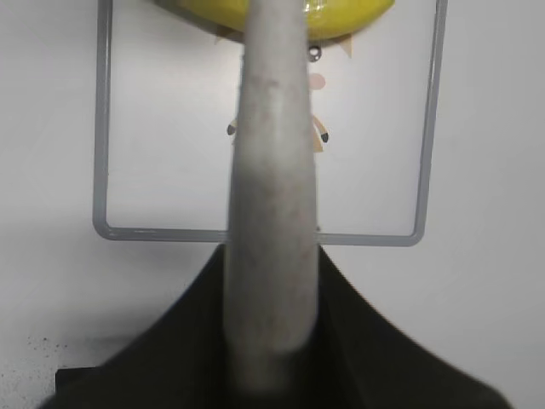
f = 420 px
Q: In terms of distance from the camera, does the banana at (341, 13) exceed the surface at (305, 309)? Return JSON.
A: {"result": true}
Q: The handle at (272, 214) — depth (cm)? Roughly is fine. Return JSON.
A: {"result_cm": 8}
Q: Would the surface at (387, 72) be more than 16 centimeters from the camera in this shot? Return JSON.
A: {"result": true}
Q: What's the depth to the surface at (424, 130) (cm)? Roughly is fine. Return JSON.
A: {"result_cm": 29}
Q: Depth estimate for the surface at (448, 67), please. (Unit: cm) Roughly is fine. Return JSON.
A: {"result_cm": 30}
